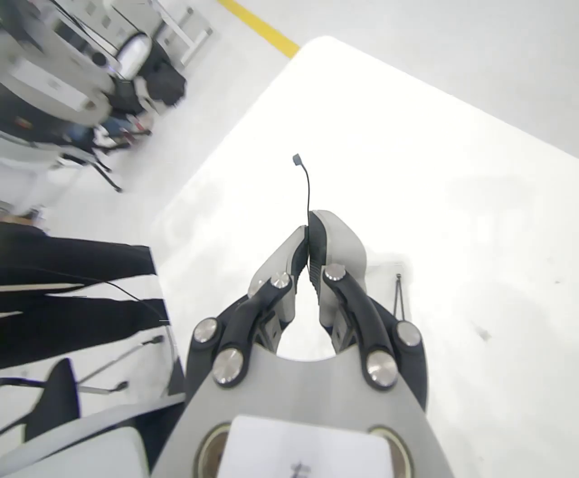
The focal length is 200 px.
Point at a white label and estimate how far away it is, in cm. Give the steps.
Location: (262, 447)
Opposite edges: (225, 446), (388, 446)
Size in pixels = 388 - 225 = 163 px
Real size ~ 3.5 cm
Distance = focal length * real size / size in pixels = 200 * 3.5 / 163 = 4.3 cm
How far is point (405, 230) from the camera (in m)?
0.248
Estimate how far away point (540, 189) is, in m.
0.201
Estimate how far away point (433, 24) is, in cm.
100.7
